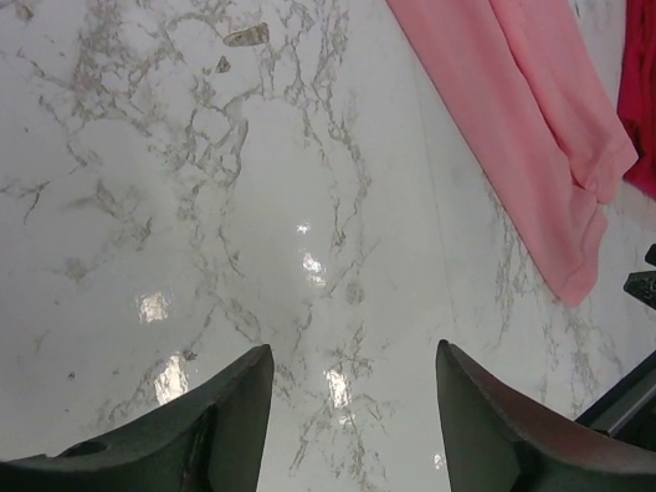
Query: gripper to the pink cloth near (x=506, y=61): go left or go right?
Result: Right.
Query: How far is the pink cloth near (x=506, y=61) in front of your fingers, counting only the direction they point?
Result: About 0.273 meters.
